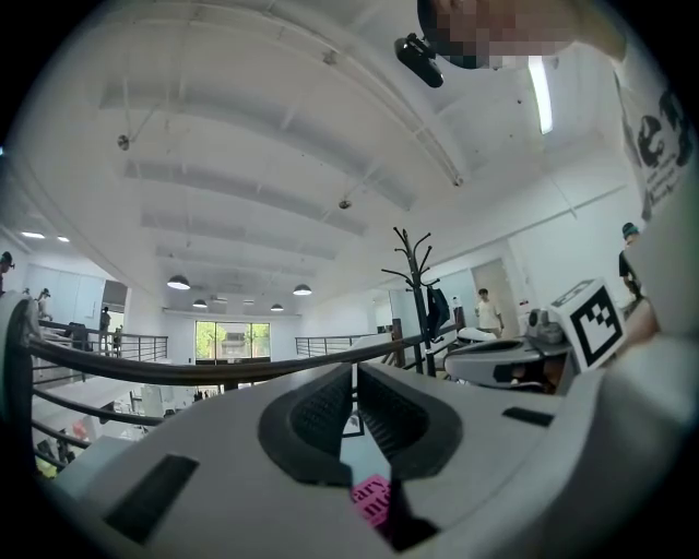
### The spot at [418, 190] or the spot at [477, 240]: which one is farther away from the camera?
Ranking the spot at [418, 190] and the spot at [477, 240] by depth, the farther comes out as the spot at [418, 190].

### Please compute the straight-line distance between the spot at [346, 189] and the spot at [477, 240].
Going straight from the spot at [346, 189] to the spot at [477, 240] covers 8.5 feet.

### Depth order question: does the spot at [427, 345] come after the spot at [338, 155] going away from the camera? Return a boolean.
false

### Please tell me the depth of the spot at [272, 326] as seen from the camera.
From the viewpoint of this photo, the spot at [272, 326] is 19.4 feet away.

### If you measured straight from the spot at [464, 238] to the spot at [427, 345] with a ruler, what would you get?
The straight-line distance between the spot at [464, 238] and the spot at [427, 345] is 8.3 feet.

